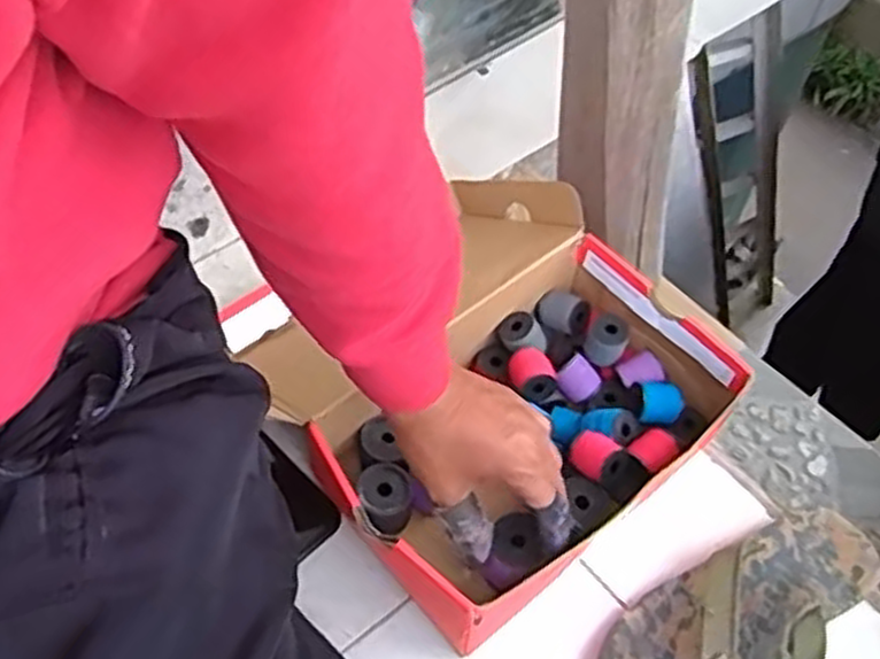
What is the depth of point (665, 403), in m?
0.720
